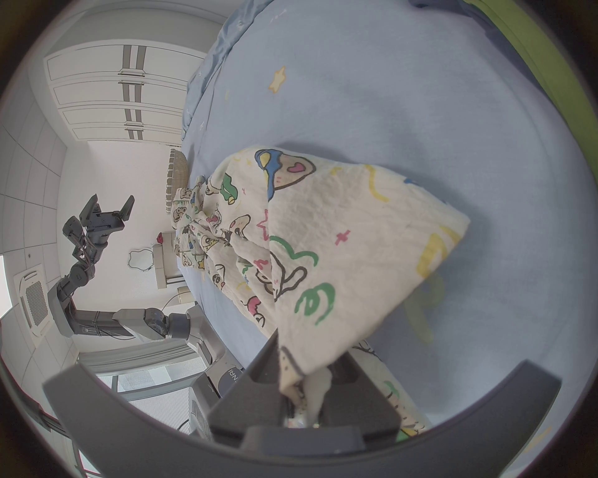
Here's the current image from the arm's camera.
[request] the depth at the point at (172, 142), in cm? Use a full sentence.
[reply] The point at (172, 142) appears at a camera distance of 161.7 centimetres.
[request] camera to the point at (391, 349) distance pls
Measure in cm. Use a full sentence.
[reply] The distance between the lens and the point at (391, 349) is 7.5 centimetres.
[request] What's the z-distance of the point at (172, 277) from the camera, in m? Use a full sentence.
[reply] Relative to the camera, the point at (172, 277) sits at a depth of 2.618 metres.
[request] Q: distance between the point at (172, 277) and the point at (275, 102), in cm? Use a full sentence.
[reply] The Euclidean distance from the point at (172, 277) to the point at (275, 102) measures 358.1 centimetres.
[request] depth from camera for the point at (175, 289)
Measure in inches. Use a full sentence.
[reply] Measured from the camera, the point at (175, 289) is 105.3 inches away.
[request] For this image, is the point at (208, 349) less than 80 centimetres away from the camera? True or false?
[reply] true
